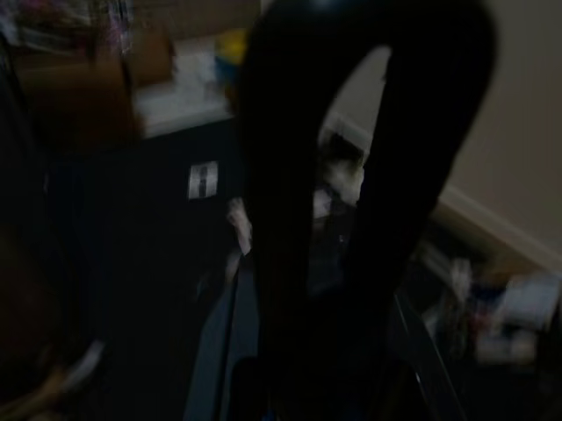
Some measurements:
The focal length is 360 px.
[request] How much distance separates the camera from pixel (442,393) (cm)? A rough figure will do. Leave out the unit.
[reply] 6
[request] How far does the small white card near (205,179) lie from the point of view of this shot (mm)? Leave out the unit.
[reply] 1284
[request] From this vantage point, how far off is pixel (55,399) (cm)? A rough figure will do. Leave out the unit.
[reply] 73
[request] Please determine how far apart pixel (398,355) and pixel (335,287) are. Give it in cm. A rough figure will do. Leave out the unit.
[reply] 2
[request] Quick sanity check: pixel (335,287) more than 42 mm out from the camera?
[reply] Yes
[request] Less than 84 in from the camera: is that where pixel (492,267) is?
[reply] Yes
